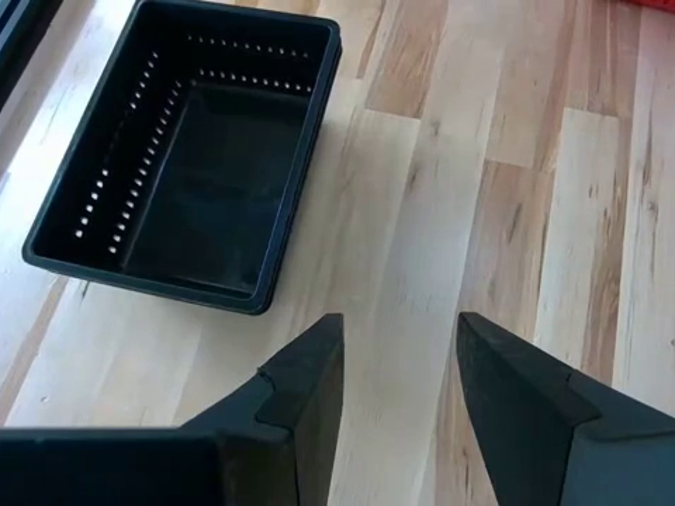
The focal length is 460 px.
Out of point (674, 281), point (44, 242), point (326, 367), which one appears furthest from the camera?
point (674, 281)

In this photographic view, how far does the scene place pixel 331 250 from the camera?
26.8cm

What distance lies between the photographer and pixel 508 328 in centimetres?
24.4

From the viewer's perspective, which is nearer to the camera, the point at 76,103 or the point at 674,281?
the point at 674,281

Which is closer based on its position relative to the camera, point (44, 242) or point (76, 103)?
point (44, 242)

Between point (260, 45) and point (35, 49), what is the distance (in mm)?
188

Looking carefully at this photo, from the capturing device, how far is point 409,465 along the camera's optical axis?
0.745 feet

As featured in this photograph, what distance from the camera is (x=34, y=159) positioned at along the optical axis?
0.306 metres

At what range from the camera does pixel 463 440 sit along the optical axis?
0.228 metres

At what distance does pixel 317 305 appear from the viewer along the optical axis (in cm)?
25.9

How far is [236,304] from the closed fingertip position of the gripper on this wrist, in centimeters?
11.0

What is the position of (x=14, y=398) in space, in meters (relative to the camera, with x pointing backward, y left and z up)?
(-0.256, 0.176, -0.080)

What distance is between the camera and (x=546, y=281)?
0.250 m

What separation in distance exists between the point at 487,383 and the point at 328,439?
32 mm

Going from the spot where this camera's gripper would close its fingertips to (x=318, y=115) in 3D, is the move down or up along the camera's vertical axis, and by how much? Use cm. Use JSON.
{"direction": "up", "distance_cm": 9.0}

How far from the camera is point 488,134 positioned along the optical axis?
0.933ft

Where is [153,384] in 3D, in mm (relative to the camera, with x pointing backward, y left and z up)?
(-252, 99, -72)

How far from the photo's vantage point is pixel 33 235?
21.6 cm

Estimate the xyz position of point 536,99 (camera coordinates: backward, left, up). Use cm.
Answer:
(-29.0, -13.0, 10.1)

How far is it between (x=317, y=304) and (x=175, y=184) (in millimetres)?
115

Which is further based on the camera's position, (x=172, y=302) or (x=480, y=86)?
(x=480, y=86)

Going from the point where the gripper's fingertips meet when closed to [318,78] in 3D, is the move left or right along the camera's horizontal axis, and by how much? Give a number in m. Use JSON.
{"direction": "left", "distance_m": 0.026}

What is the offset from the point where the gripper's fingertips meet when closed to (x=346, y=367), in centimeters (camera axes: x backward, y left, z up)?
(-13.7, 1.2, -4.2)

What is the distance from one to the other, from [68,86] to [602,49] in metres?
0.366

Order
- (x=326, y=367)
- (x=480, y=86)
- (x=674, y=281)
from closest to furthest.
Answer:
1. (x=326, y=367)
2. (x=674, y=281)
3. (x=480, y=86)

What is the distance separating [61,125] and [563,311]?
337 millimetres

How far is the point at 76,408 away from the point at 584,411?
266 mm
